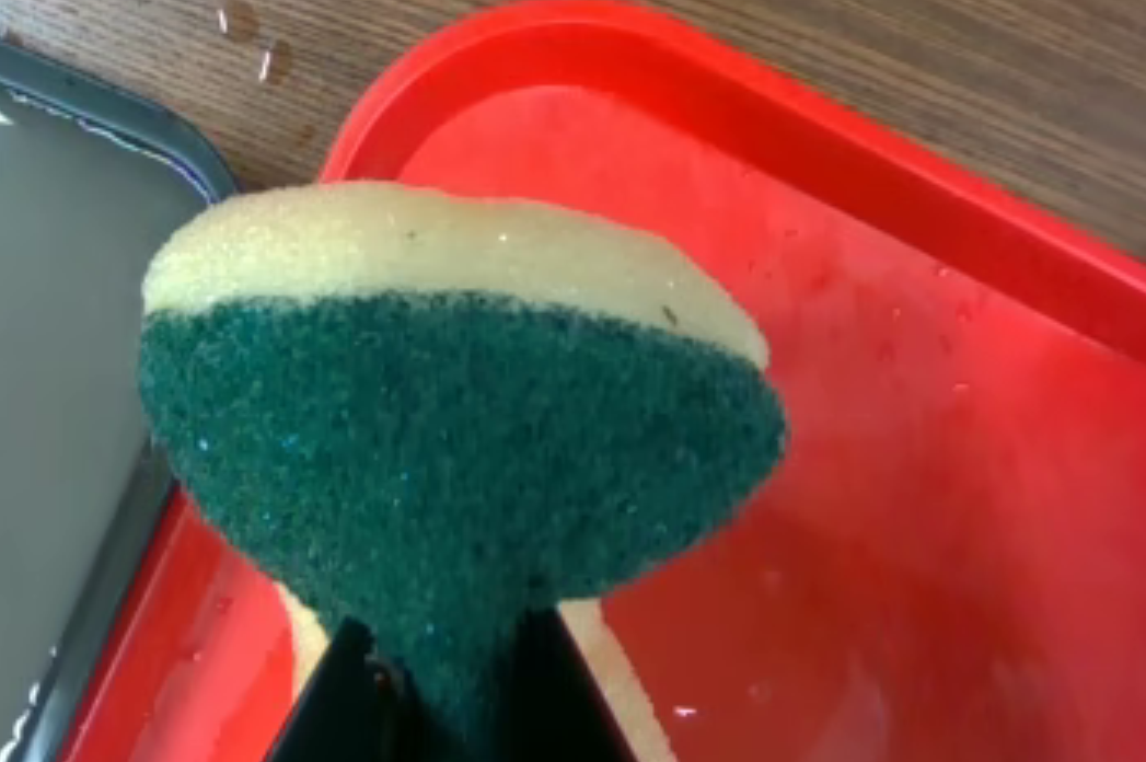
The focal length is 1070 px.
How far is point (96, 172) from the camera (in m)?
0.200
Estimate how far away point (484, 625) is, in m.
0.082
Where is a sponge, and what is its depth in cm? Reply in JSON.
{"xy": [467, 415], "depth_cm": 8.3}
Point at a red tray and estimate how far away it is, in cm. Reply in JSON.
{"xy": [1088, 619], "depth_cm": 23.1}
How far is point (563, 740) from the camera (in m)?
0.067
